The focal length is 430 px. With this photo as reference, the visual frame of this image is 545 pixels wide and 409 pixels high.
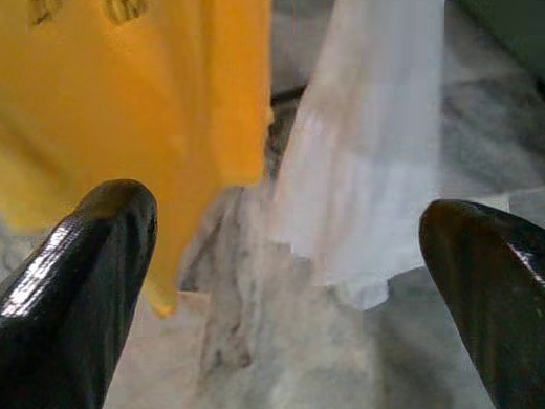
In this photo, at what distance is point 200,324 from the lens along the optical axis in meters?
0.791

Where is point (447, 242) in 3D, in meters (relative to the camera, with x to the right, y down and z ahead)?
(0.037, 0.008, 0.092)

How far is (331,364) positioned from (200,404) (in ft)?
0.762

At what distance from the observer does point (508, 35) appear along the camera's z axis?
92.9 centimetres

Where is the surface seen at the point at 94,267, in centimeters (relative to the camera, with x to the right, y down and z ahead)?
(-2.8, 1.0, 6.6)

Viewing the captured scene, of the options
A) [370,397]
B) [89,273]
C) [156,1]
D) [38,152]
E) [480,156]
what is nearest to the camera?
[89,273]

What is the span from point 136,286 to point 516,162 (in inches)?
38.30

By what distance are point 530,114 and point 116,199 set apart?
1063 mm

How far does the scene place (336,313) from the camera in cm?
78.1

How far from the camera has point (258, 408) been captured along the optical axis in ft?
2.370

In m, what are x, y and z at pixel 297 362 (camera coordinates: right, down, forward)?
(0.043, 0.273, 0.749)

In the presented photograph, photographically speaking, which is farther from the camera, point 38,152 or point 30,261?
point 38,152

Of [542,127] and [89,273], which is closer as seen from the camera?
[89,273]

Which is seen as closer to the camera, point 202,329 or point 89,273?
point 89,273

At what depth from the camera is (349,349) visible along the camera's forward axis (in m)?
0.753

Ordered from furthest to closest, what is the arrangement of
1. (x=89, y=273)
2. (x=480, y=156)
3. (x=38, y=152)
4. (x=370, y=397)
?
(x=480, y=156) → (x=370, y=397) → (x=38, y=152) → (x=89, y=273)

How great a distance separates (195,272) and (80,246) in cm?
78.6

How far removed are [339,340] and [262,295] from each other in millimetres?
158

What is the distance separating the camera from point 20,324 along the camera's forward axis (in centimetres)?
5.6

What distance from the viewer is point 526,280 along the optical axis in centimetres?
6.8

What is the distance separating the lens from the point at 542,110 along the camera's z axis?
0.942 metres

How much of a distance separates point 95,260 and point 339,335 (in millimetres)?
747

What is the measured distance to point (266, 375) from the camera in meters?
0.744
